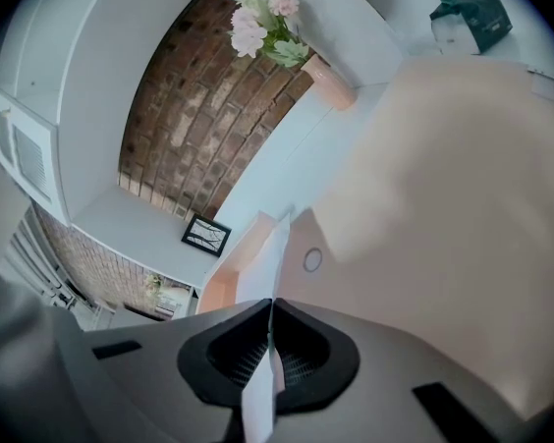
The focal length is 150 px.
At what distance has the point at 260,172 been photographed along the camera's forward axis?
1.471 feet

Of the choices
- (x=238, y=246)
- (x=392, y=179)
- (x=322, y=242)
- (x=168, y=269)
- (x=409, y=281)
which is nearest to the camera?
(x=409, y=281)

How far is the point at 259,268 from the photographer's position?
25.2cm

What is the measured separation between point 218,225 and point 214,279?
1.031 ft

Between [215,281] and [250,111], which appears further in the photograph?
[250,111]

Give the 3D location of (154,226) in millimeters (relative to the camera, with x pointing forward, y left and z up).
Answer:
(435, 428, -13)

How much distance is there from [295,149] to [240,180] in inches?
7.62

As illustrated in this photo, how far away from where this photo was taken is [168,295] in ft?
2.684

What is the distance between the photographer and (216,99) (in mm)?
367

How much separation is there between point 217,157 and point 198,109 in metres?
0.171

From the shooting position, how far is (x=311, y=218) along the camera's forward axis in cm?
20.5

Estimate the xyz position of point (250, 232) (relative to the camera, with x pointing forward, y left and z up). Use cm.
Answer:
(22.2, 3.9, -1.6)

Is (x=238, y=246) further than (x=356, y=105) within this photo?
No

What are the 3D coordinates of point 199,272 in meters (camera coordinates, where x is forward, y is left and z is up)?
(0.448, 0.258, -0.169)

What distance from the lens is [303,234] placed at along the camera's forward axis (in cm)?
20.4

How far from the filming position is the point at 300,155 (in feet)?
1.193

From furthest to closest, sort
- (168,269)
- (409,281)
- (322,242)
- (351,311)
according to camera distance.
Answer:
1. (168,269)
2. (322,242)
3. (351,311)
4. (409,281)

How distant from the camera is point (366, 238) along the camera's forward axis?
12.4 centimetres

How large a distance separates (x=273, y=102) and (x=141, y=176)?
57.2 cm

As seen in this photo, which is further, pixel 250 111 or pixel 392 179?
pixel 250 111

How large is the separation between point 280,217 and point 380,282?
0.701ft

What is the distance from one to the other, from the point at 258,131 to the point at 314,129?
0.595 ft

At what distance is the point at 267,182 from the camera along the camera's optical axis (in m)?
0.467
